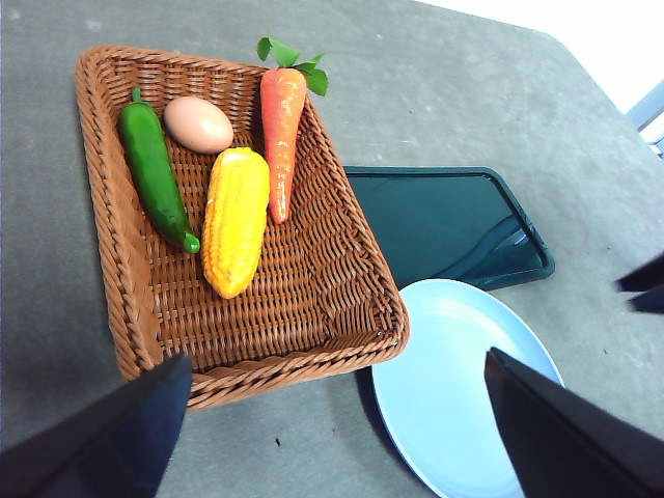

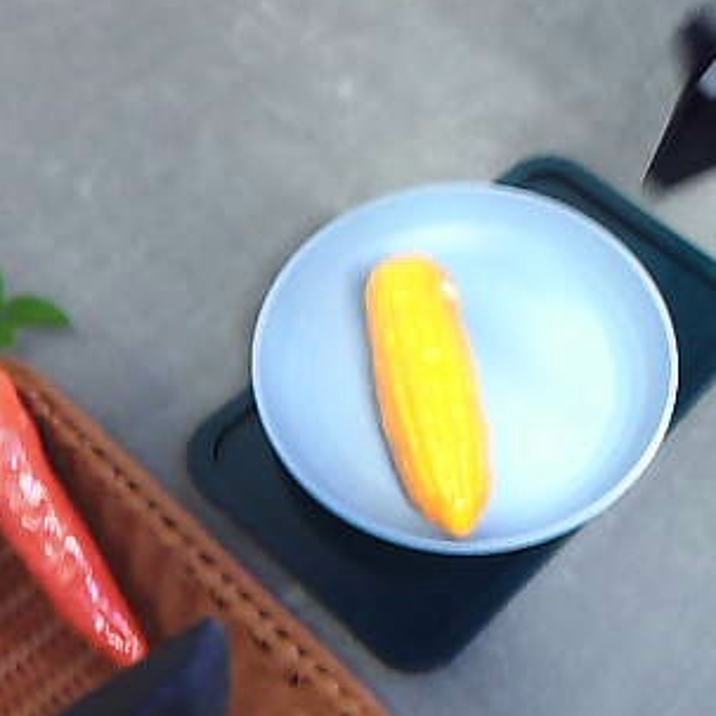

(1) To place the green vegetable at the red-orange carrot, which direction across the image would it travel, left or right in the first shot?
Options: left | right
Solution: right
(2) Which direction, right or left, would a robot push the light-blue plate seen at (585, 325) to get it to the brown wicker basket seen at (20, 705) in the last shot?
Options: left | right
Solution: left
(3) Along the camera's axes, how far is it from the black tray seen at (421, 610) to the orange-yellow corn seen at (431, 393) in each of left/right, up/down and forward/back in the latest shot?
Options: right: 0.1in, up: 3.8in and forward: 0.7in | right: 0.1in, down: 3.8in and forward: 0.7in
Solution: right: 0.1in, up: 3.8in and forward: 0.7in
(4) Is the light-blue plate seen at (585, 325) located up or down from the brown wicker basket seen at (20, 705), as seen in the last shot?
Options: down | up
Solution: up
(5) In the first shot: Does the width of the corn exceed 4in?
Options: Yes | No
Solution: No
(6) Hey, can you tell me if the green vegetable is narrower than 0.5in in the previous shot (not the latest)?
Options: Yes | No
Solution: No
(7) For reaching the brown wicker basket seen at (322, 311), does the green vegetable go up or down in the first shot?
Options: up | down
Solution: down
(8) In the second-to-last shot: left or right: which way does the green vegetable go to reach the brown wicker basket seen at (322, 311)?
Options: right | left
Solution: right
